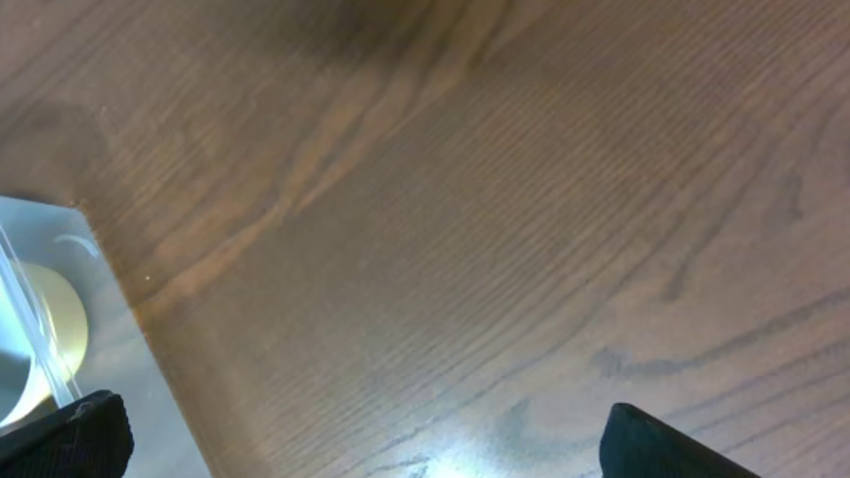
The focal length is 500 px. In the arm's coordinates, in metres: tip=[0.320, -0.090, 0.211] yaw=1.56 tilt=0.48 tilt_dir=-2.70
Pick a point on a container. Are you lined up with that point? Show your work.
Container: pixel (22, 234)
Going straight down, the gripper lands at: (439, 311)
Gap right in the picture ≈ -0.259 m
Gap up in the picture ≈ 0.048 m
Picture right, in the arm's axes = (cos(yaw), sin(yaw)) = (cos(1.56), sin(1.56)) = (0.011, 1.000)
Picture up, in the arm's axes = (-sin(yaw), cos(yaw)) = (-1.000, 0.011)
Move = gap right · picture right + gap up · picture up = -0.259 · (0.011, 1.000) + 0.048 · (-1.000, 0.011) = (-0.051, -0.258) m
New position = tip + move = (0.320, -0.090) + (-0.051, -0.258) = (0.269, -0.348) m
Length of the move = √((-0.051)² + (-0.258)²) = 0.263 m
Lined up (within 0.02 m)? 0.263 ≥ 0.02, so no
